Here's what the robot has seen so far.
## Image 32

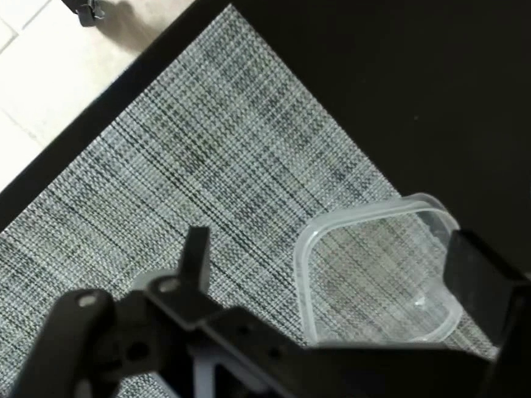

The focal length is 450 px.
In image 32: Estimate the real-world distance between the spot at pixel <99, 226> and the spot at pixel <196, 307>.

About 15.1 cm.

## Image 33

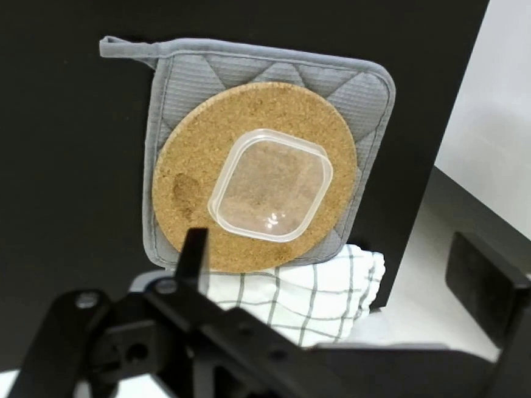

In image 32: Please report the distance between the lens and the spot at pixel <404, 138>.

About 25.0 cm.

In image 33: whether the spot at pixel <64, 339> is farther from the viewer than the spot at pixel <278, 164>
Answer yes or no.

No.

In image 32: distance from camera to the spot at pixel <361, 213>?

About 25.7 cm.

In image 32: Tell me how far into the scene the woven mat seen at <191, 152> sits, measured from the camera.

About 23.1 cm.

